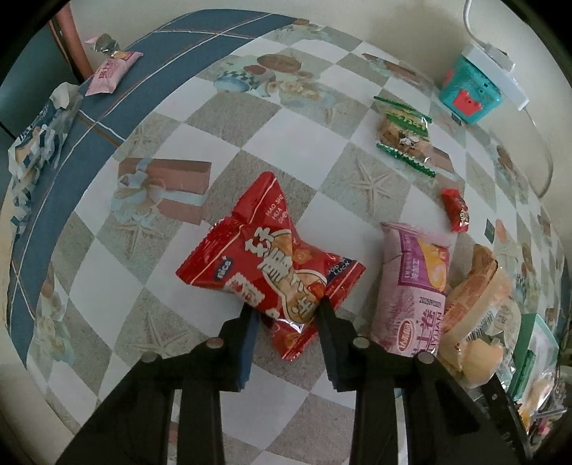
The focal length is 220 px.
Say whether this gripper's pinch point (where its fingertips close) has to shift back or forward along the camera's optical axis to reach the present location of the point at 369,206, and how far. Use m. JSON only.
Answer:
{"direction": "forward", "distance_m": 0.024}

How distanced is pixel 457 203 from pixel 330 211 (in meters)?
0.12

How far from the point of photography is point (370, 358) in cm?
6.8

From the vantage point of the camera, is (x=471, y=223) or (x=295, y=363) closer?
(x=295, y=363)

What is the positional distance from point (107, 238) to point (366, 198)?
8.04 inches

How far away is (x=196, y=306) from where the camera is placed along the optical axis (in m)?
0.13

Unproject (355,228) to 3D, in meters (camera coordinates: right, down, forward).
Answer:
(0.050, -0.012, 0.150)

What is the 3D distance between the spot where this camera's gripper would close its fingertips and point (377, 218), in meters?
0.09

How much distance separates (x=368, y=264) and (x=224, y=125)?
158mm

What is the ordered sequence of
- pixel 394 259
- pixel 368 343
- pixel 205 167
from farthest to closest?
pixel 205 167, pixel 394 259, pixel 368 343

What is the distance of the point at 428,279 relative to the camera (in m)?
0.11

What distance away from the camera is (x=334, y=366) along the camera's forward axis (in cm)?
7.0

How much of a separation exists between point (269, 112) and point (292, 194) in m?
0.08

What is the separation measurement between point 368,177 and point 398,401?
0.18 meters

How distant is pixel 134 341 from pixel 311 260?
0.13 meters

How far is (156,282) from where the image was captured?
0.13m

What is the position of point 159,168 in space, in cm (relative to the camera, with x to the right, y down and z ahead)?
(-10.0, -6.2, 14.6)

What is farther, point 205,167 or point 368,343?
point 205,167

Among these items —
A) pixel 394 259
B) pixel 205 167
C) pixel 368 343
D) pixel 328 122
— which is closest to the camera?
pixel 368 343

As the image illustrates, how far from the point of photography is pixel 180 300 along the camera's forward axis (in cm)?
12.8

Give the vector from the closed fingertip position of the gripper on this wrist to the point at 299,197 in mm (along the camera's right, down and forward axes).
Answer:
(10, -68, 20)

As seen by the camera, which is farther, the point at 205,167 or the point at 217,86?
the point at 217,86

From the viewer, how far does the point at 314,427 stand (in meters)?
0.12

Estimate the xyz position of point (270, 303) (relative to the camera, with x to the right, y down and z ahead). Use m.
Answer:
(-0.007, 0.026, 0.097)

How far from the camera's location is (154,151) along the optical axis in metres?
0.15

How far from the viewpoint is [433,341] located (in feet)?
0.33

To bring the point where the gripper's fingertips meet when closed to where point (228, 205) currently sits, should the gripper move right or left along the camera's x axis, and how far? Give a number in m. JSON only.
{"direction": "left", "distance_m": 0.039}
